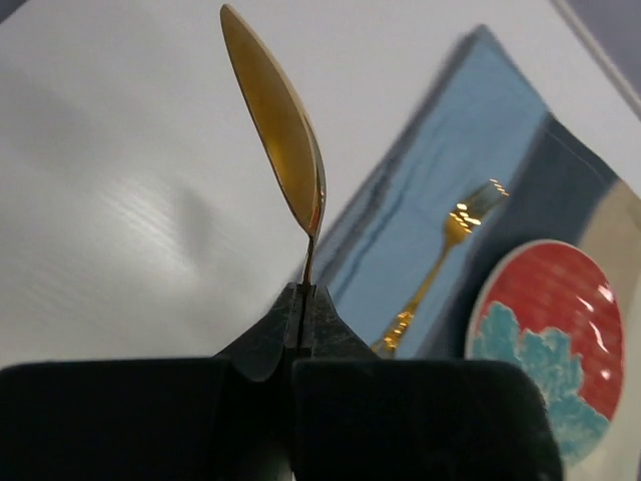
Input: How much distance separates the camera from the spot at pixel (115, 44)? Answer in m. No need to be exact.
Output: 0.25
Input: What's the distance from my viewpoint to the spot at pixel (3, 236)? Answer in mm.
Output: 226
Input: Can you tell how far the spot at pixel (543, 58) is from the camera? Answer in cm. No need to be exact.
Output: 42
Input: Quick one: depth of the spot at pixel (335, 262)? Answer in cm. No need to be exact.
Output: 30
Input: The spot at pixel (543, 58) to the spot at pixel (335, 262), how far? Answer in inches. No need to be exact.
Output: 13
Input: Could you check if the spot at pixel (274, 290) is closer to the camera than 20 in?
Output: Yep
